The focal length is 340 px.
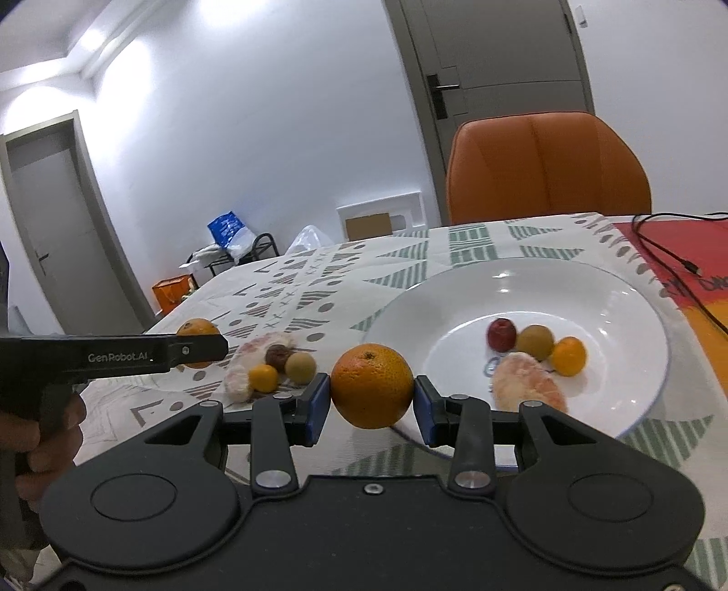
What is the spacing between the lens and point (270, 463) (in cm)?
6.2

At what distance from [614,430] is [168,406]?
1.200 feet

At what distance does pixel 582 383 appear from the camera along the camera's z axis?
0.18 meters

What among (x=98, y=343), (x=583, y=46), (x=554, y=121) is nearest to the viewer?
(x=98, y=343)

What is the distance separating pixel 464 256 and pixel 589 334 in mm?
200

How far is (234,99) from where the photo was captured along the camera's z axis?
1.60 m

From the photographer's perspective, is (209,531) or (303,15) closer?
(209,531)

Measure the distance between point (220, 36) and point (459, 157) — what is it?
5.917 feet

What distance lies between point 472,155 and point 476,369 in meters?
0.56

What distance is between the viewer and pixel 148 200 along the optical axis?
209.0 cm

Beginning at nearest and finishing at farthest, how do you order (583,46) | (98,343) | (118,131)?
(98,343)
(583,46)
(118,131)

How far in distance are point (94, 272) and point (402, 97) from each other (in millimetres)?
2588

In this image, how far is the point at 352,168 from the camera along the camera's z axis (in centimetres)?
169.1

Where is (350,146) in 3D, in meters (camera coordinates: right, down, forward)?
(-0.123, -0.797, 1.634)

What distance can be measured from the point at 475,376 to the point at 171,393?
0.30 m

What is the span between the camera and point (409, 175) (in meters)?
1.64

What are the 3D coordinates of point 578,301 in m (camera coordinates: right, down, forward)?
(0.162, 0.001, 0.234)

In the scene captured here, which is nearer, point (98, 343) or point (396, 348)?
point (98, 343)

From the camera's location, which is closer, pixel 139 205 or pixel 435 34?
pixel 435 34

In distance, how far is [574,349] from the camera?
0.615ft

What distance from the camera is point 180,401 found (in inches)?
11.40

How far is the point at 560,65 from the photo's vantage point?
3.754 feet

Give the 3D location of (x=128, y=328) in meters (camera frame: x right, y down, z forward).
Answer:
(-2.100, 0.240, 2.352)
